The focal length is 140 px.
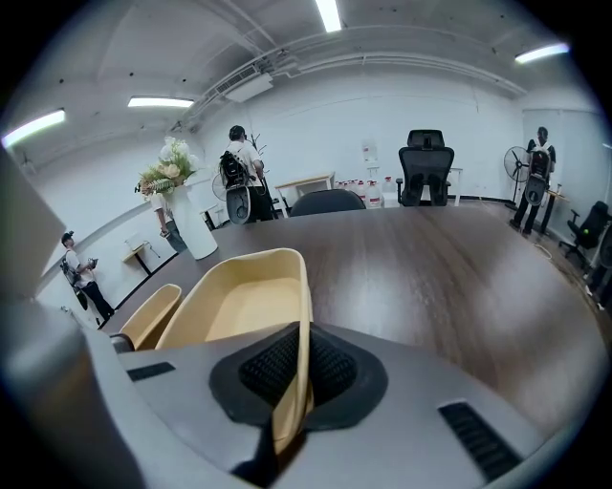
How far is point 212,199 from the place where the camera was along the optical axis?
3447mm

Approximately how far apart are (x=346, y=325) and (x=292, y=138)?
3.368 meters

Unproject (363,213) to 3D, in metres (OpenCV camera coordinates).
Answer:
(0.176, -0.114, 0.416)

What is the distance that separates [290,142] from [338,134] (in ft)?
3.271

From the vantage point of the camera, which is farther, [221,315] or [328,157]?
[328,157]

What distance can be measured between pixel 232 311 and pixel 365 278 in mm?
182

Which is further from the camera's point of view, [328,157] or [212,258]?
[328,157]

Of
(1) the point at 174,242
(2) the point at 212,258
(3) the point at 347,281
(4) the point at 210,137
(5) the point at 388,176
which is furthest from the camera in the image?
(4) the point at 210,137

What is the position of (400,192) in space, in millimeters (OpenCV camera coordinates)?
(1105, -685, 1455)

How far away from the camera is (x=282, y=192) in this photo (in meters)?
3.199

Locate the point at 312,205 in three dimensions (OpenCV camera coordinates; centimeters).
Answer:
(3.3, -24.1, 75.6)

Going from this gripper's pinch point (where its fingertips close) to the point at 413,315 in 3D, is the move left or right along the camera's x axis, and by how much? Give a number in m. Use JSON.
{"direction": "right", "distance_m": 0.131}

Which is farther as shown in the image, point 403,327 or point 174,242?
point 174,242

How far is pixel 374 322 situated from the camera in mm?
145

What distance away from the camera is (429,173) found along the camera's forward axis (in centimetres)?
100.0

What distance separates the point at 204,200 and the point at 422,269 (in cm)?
435.9

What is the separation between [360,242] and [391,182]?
9.150 ft

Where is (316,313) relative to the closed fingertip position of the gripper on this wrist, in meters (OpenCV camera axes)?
(0.021, 0.027, 0.069)

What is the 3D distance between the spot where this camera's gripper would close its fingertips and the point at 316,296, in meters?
0.095

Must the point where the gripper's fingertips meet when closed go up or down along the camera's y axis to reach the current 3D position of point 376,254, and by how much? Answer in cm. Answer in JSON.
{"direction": "up", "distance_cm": 4.6}

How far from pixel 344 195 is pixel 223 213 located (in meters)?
4.162

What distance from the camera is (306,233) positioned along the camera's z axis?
0.382 m

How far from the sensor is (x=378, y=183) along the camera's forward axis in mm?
2195

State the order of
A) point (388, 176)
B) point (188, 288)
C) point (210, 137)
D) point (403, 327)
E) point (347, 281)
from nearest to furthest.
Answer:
point (403, 327), point (347, 281), point (188, 288), point (388, 176), point (210, 137)

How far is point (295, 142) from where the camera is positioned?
2541mm

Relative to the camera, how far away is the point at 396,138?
6.447 ft

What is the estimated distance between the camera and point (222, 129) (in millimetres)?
2599
